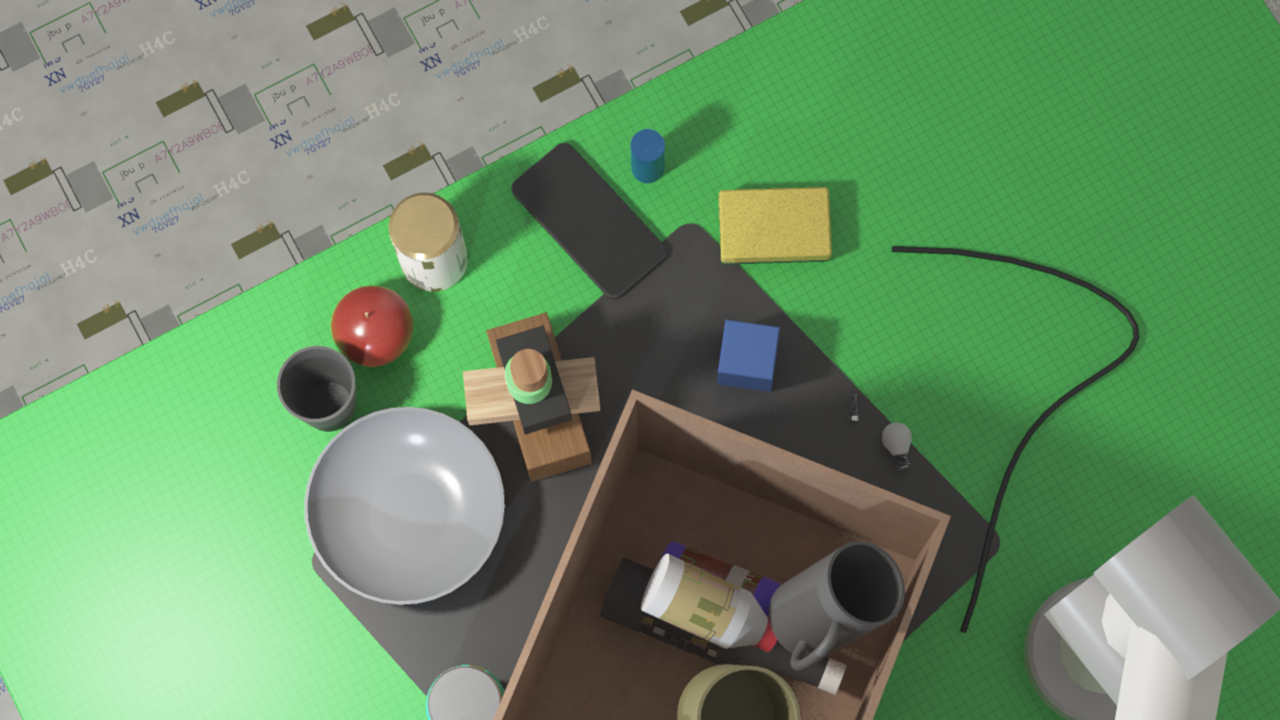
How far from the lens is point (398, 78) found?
3.268 m

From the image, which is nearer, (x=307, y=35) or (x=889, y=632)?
(x=889, y=632)

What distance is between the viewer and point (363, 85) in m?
3.266

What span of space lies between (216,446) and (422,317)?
0.236 meters

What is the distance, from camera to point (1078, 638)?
2.133 metres

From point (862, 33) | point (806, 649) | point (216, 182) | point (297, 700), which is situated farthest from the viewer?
point (216, 182)

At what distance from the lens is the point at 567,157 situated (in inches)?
96.24

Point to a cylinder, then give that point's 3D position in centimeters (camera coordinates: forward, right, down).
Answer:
(647, 156), at (238.2, 0.7, -19.7)

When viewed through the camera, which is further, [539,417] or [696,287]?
[696,287]

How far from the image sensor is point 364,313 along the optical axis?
234.3 cm

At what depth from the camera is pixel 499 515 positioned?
7.615 ft

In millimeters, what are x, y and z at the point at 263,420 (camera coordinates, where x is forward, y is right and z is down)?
(2393, -367, 59)

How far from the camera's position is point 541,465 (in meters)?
2.317

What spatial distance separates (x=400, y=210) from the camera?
2316 mm

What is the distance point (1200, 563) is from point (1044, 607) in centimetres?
34.5

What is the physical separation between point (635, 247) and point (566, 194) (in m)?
0.088

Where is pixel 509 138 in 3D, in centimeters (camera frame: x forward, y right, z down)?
(324.7, -17.2, -29.3)

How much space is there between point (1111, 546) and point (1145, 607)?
0.364 metres
